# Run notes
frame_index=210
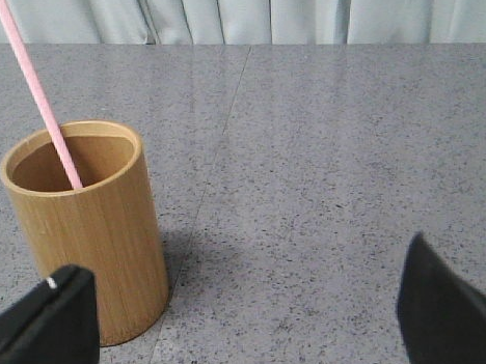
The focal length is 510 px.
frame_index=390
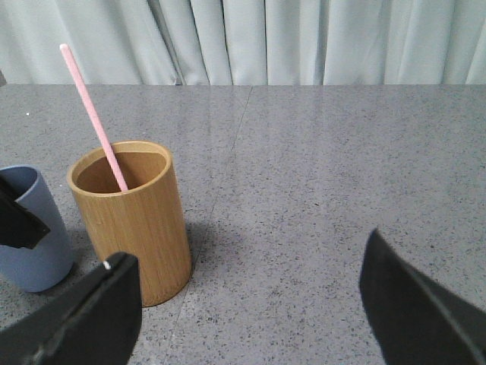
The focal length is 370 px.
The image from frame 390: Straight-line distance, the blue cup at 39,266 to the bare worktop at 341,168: 368 mm.
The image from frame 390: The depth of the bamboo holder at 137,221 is 289 mm.
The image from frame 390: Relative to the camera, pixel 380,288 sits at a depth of 100 mm.
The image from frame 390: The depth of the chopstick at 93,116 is 317 mm.
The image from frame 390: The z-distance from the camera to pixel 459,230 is 398 mm.
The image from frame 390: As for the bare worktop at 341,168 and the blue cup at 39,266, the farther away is the bare worktop.
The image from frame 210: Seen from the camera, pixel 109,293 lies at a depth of 322 mm.
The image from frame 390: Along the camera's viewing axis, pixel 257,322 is 325 mm out.
